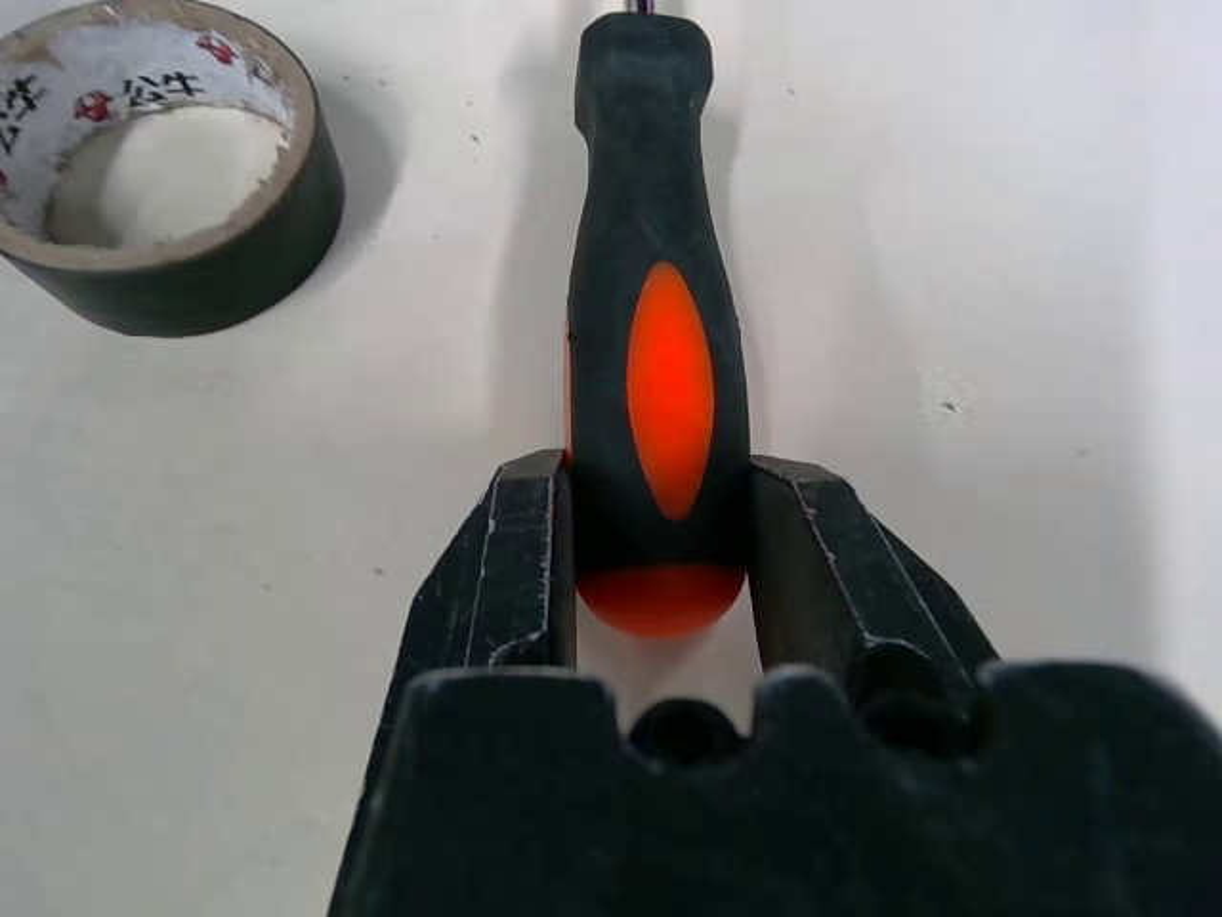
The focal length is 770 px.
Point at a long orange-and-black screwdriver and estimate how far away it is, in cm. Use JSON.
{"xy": [646, 344], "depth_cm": 10.0}
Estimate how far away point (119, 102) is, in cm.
12.7
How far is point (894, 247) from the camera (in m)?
0.137
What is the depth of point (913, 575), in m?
0.072
